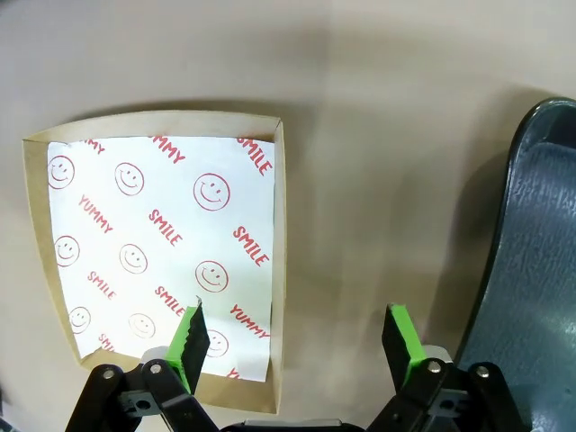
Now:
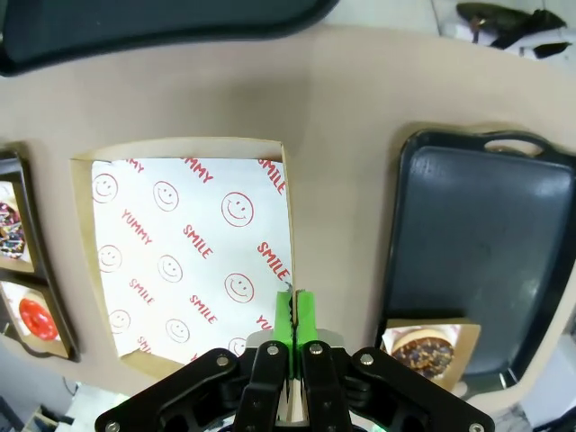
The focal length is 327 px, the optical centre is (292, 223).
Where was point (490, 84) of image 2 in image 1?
out of view
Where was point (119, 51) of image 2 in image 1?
out of view
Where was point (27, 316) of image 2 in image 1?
out of view
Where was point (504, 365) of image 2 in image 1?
out of view
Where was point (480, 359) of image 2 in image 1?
out of view
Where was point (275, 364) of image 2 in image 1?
on the gripper
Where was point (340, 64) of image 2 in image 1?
out of view
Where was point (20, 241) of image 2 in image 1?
out of view
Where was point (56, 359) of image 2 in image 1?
out of view
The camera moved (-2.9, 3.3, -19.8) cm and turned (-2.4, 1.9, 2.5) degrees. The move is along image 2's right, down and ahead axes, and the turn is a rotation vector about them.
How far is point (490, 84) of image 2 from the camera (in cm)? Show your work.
Match in image 1: out of view, so can't triangulate
Depth ≈ 27.4 cm
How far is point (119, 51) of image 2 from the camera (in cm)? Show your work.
Match in image 1: out of view, so can't triangulate
Depth ≈ 29.2 cm
